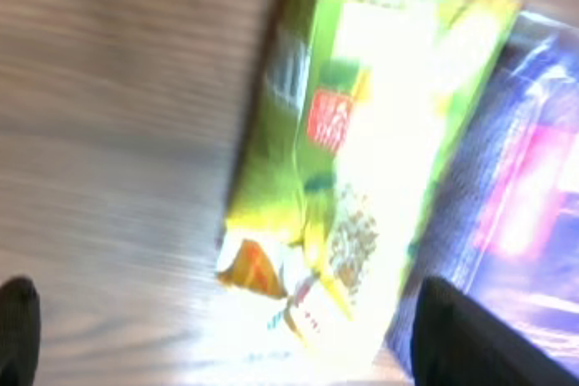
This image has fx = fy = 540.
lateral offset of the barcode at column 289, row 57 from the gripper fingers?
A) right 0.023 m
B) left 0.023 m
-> A
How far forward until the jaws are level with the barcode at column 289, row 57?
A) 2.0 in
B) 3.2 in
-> B
